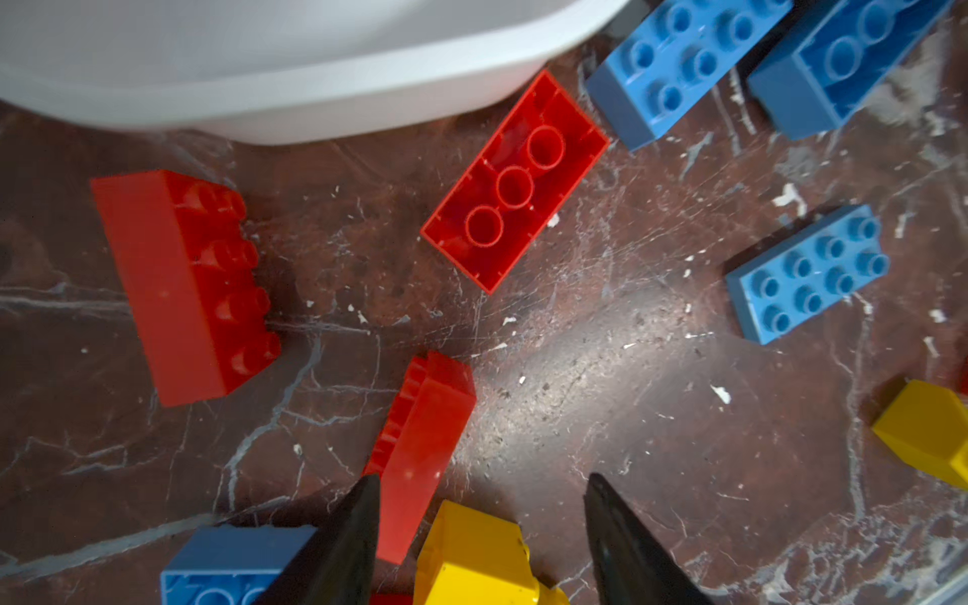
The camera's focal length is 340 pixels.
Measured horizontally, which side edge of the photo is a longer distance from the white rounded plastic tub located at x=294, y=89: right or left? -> right
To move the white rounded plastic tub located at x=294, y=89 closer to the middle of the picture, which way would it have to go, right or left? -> right
